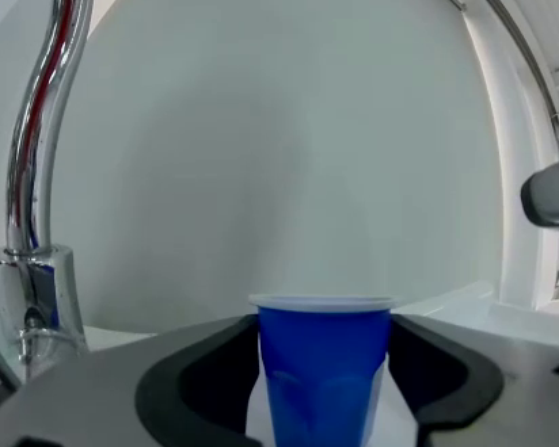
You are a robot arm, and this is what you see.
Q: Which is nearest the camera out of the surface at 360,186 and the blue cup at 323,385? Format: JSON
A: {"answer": "blue cup at 323,385"}
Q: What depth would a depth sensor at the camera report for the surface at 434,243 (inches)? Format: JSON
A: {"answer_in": 17.1}
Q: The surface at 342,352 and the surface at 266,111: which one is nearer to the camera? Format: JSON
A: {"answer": "surface at 342,352"}
